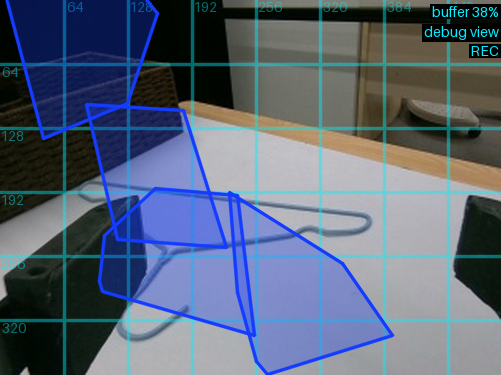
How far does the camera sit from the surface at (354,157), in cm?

roughly 47.7 cm

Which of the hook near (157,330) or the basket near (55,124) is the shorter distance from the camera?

the hook

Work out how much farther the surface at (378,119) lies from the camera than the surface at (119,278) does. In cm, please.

roughly 162.7 cm

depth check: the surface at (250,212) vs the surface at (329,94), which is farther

the surface at (329,94)

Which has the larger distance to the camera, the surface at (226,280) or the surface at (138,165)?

the surface at (138,165)

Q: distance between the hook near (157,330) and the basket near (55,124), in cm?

roughly 31.0 cm

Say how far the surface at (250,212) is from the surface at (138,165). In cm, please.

roughly 22.2 cm

